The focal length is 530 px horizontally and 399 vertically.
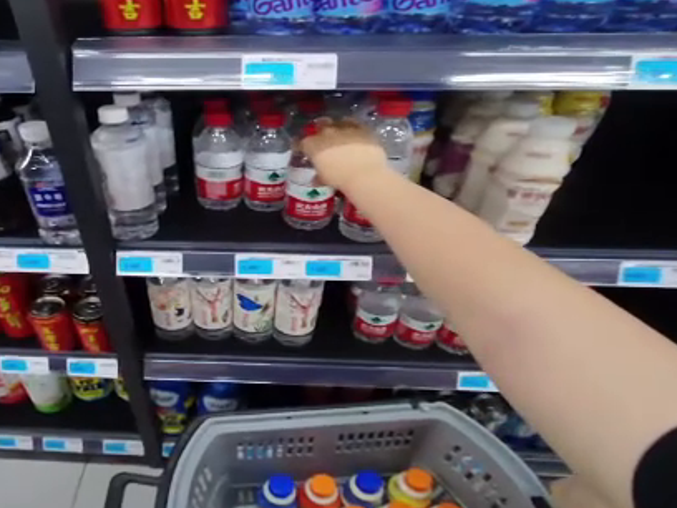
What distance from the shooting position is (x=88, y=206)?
50.5 centimetres

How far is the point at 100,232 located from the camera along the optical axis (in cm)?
54.1

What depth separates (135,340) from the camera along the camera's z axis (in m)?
0.738

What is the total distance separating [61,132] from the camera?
436 mm

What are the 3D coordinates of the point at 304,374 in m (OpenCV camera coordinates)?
(-0.065, 0.279, 0.973)

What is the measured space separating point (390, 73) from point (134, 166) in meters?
0.300

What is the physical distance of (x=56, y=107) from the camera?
0.414 meters

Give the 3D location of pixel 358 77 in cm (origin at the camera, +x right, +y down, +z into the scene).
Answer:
(2.1, -24.7, 56.0)

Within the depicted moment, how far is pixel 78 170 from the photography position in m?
0.472

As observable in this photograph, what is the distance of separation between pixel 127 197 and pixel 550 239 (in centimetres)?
114.6

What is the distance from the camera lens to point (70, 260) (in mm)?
593

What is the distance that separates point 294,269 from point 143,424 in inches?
22.02

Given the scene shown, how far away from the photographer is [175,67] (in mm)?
420

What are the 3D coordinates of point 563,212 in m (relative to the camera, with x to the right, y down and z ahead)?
(0.497, -0.132, 1.372)

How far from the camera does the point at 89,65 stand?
40.8 cm

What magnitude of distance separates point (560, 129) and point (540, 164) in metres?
0.048

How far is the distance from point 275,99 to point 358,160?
0.301 meters
